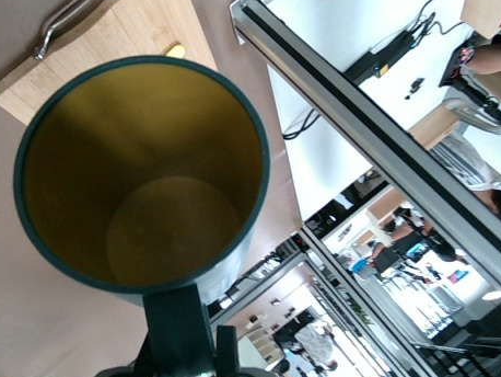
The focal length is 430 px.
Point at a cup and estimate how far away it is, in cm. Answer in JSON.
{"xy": [140, 183], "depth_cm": 20.7}
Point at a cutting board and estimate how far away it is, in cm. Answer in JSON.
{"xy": [152, 19], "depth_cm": 47.8}
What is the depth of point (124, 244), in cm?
19.1
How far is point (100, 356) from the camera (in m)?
1.384
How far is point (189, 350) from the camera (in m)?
0.123
